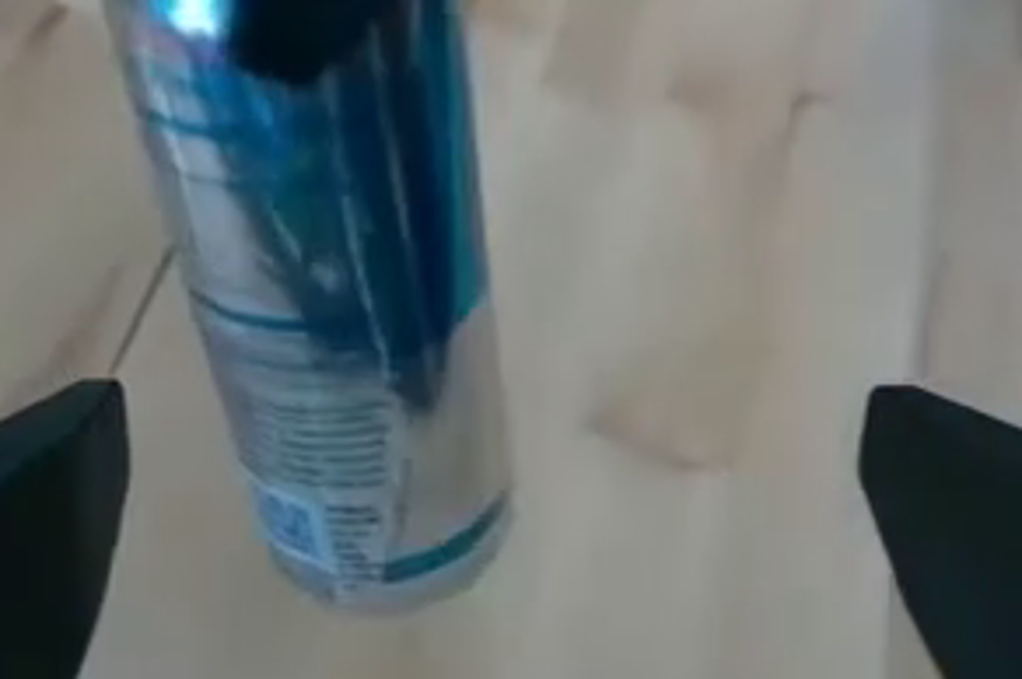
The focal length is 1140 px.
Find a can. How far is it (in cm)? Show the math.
Location: (309, 173)
Edges: (180, 261), (476, 187)
Size in pixels = √((476 - 180)² + (261 - 187)²) = 305 px
Real size ≈ 4.4 cm
Distance from the camera = focal length × real size / size in pixels = 1140 × 4.4 / 305 = 16.4 cm
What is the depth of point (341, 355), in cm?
16.7
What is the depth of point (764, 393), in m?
0.335
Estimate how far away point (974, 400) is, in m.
0.338
